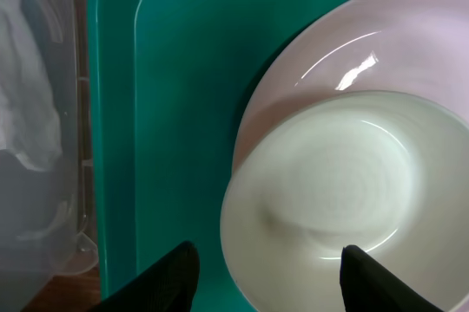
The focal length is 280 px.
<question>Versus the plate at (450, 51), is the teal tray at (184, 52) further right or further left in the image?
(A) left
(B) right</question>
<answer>A</answer>
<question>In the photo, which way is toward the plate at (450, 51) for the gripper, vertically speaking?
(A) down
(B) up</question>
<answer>B</answer>
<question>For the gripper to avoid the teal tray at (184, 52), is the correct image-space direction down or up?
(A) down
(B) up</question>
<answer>A</answer>
